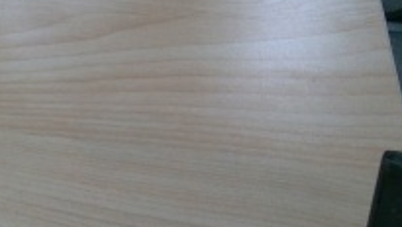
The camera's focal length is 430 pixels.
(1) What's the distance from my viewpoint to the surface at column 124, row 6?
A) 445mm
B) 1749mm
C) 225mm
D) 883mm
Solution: C
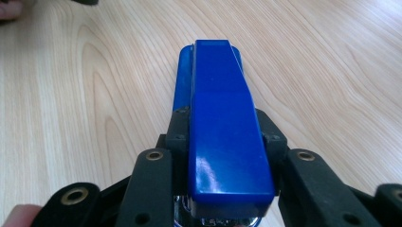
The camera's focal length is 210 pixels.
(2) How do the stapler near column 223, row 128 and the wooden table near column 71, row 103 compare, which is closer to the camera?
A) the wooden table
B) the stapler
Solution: B
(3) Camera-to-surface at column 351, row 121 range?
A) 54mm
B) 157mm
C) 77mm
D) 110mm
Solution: B
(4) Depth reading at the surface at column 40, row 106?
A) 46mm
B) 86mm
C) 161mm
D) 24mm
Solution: C
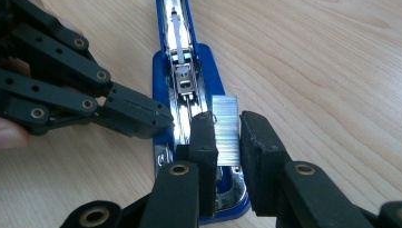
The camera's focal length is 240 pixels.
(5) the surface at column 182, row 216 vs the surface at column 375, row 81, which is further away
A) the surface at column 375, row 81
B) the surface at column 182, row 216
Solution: A
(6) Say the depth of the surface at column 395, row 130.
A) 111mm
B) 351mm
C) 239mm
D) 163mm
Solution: D
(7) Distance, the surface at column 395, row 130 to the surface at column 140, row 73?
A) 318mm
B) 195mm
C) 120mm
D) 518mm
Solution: B
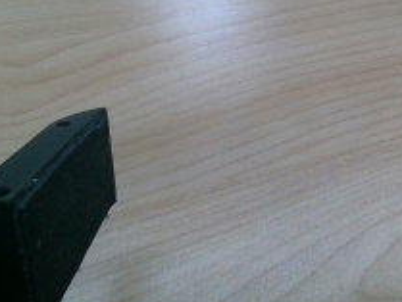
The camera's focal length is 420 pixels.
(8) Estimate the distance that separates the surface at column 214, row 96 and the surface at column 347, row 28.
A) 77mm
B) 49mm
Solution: A
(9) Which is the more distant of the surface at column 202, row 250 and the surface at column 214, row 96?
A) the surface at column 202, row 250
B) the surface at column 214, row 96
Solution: B
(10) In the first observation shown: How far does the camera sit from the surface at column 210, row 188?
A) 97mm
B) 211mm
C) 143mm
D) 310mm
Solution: C
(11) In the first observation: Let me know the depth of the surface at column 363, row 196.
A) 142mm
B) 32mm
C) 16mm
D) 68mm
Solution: A
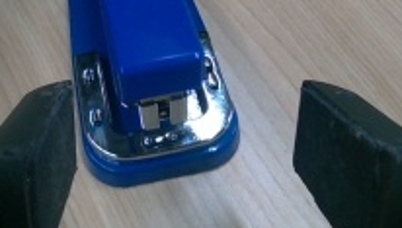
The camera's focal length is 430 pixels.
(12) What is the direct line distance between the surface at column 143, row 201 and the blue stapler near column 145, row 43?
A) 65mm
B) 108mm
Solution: A
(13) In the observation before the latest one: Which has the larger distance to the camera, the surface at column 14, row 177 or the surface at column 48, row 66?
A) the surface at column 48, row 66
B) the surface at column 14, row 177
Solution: A
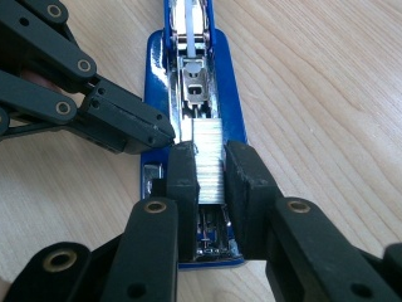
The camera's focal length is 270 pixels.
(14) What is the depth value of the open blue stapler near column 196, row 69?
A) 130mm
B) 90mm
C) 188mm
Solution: A
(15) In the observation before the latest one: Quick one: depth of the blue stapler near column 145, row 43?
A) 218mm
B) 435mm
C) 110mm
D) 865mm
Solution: C
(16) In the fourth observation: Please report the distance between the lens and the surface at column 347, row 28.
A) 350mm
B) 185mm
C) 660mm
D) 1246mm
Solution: B
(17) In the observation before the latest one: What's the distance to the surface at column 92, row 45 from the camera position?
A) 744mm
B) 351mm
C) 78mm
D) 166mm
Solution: D
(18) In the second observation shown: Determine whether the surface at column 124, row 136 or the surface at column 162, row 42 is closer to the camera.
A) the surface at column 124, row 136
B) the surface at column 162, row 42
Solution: A
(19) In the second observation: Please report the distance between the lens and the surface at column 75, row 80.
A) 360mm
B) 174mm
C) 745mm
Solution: B
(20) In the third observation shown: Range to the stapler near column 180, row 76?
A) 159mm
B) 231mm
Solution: A
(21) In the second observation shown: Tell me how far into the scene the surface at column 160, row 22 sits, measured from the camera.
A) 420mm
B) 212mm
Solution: B
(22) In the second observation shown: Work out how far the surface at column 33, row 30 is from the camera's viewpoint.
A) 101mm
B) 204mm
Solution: B
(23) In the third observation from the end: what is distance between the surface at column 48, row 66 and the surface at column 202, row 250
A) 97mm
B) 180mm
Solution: A
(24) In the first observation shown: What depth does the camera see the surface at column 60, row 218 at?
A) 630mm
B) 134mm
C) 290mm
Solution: B
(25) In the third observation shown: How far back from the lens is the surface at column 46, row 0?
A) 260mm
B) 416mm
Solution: A
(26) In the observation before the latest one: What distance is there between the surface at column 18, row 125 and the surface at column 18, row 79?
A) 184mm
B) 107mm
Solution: B
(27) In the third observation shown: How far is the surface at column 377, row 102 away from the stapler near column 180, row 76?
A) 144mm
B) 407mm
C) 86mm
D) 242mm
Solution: A
